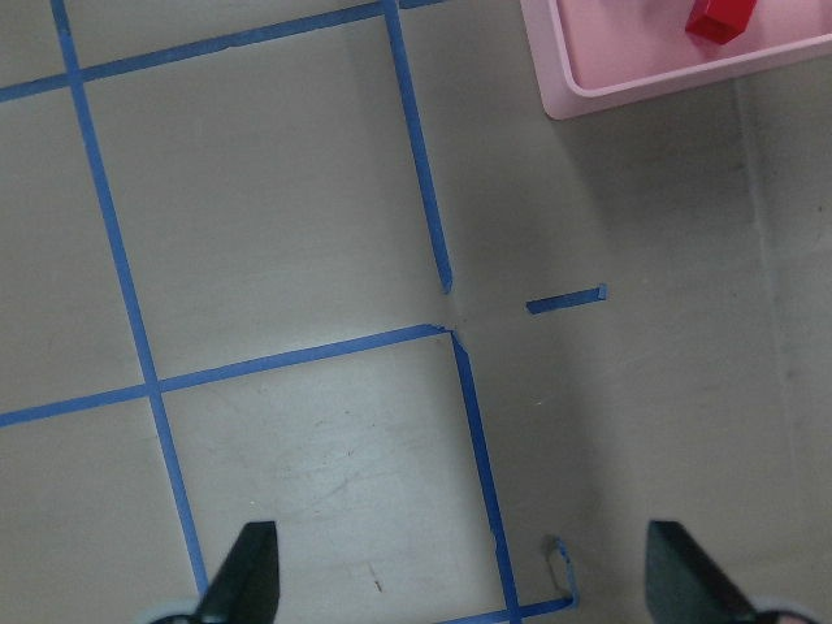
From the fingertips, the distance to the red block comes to 42 cm.
